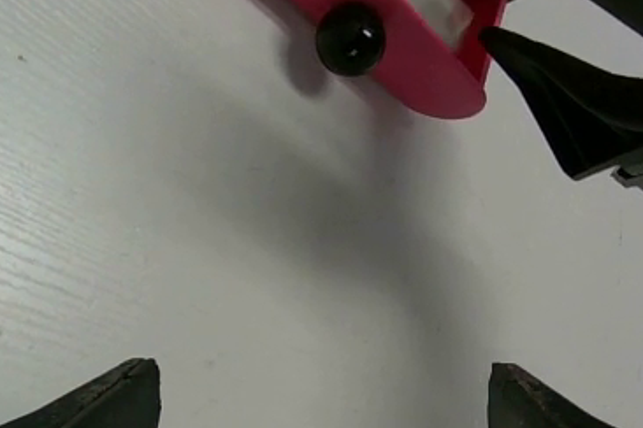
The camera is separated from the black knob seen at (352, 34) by 28 cm.
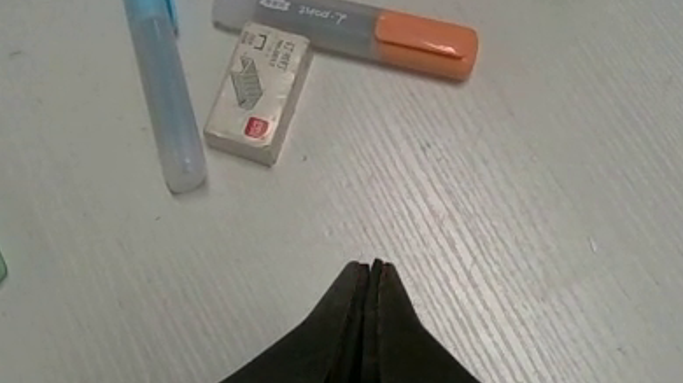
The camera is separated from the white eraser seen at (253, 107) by 29 cm.
